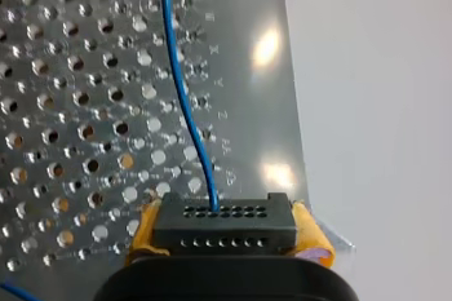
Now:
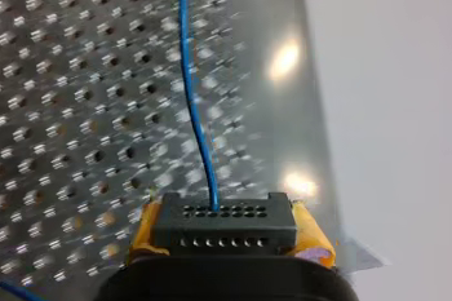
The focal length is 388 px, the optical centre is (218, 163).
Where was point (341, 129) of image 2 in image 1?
[318, 134]
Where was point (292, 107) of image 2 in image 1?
[267, 112]
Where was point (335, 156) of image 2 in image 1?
[312, 161]
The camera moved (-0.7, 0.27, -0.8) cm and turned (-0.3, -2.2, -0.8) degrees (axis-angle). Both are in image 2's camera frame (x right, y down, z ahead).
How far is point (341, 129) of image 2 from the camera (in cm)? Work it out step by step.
In image 1: (318, 134)
Lens distortion: small
Corrected for the turn = (318, 134) rotated by (0.3, 2.2, 0.8) degrees = (335, 133)
Shift in x = 335 - 341 = -6 px, too small to triangulate
Depth by eye: about 27.2 cm
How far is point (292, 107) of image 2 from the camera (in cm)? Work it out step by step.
In image 1: (267, 112)
Lens distortion: small
Corrected for the turn = (267, 112) rotated by (0.3, 2.2, 0.8) degrees = (283, 110)
Shift in x = 283 - 292 = -9 px, too small to triangulate
Depth by eye: about 25.8 cm
